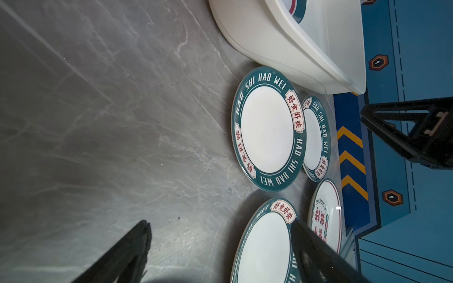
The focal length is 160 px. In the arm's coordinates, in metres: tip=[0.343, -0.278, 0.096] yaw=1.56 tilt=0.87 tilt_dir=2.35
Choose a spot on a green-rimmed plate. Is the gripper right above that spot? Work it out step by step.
Green-rimmed plate: pixel (316, 158)
Where the gripper would land: (165, 201)
Error right in the picture: about 0.371 m
Error up in the picture: about 0.037 m
Picture right, in the arm's axes = (cos(yaw), sin(yaw)) = (cos(1.56), sin(1.56)) = (0.011, 1.000)
Picture up, in the arm's axes = (-sin(yaw), cos(yaw)) = (-1.000, 0.011)
Move = error right * picture right + error up * picture up = 0.371 * (0.011, 1.000) + 0.037 * (-1.000, 0.011) = (-0.033, 0.371) m
Target = tip + move = (0.343, -0.278) + (-0.033, 0.371) = (0.310, 0.093) m
Length of the move = sqrt((-0.033)^2 + 0.371^2) = 0.372 m
Lined up (within 0.02 m)? 0.372 >= 0.02, so no
